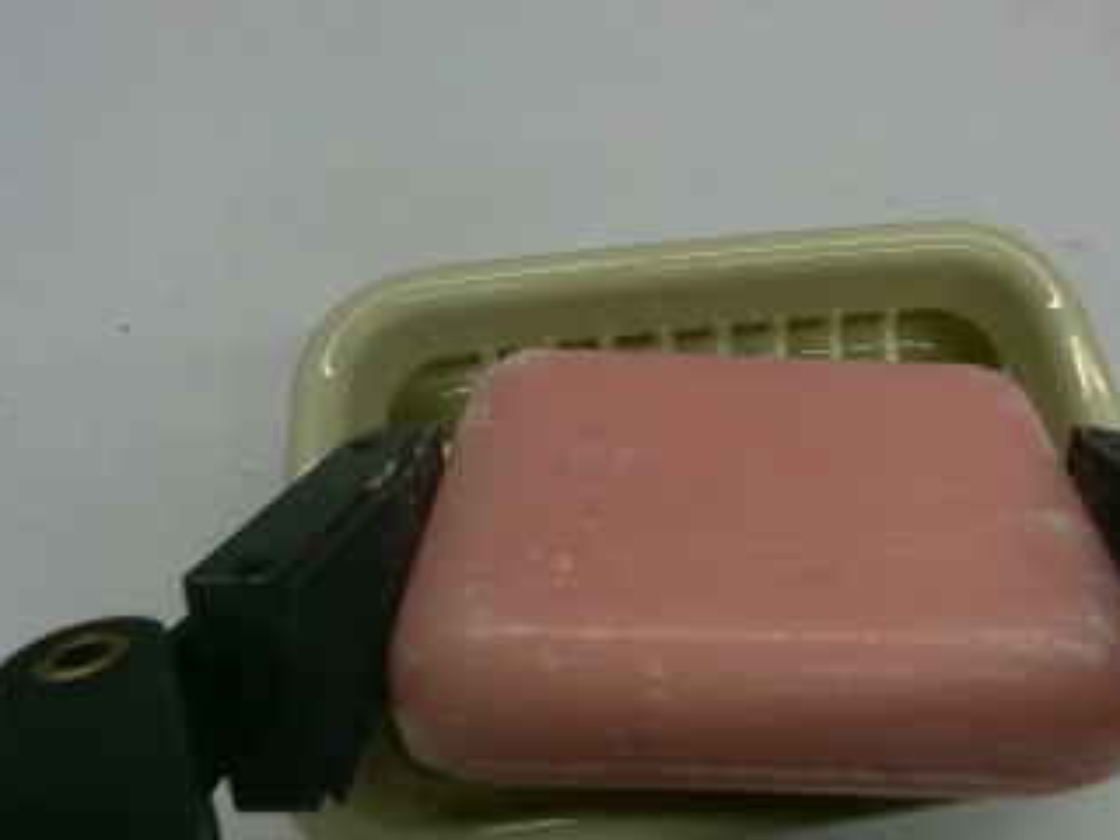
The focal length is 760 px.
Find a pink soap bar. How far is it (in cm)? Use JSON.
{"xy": [764, 586], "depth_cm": 7.2}
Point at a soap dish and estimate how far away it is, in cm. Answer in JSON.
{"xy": [936, 288], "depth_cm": 12.7}
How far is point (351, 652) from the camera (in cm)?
7.0
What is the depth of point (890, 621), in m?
0.070
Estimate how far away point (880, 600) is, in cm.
7.1
